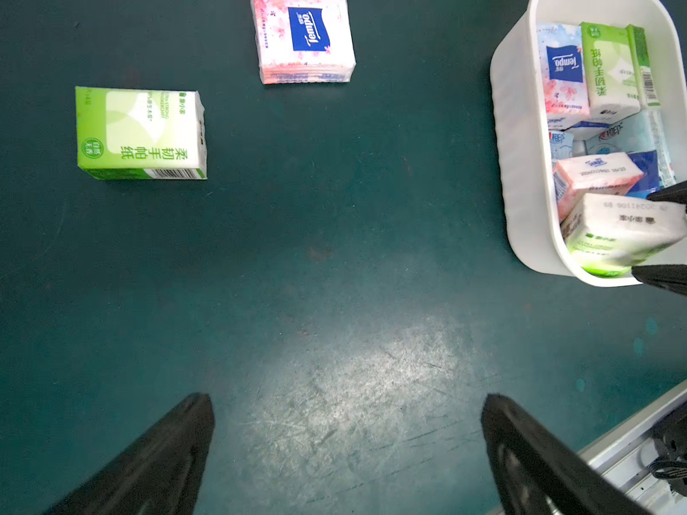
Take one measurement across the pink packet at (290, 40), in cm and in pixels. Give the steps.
Real span ≈ 7.2 cm
Opposite edges: (256, 42), (351, 39)
Span in the image = √((351 - 256)² + (42 - 39)²) = 95 px
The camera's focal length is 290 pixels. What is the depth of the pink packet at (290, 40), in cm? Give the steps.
Depth = focal length · real span / span in the image = 290 · 7.2 / 95 = 22.0 cm
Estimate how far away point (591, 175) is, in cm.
21.5
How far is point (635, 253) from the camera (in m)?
0.21
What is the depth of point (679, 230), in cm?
18.9
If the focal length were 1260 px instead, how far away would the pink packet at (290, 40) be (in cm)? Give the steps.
Depth = focal length · real span / span in the image = 1260 · 7.2 / 95 = 95.5 cm
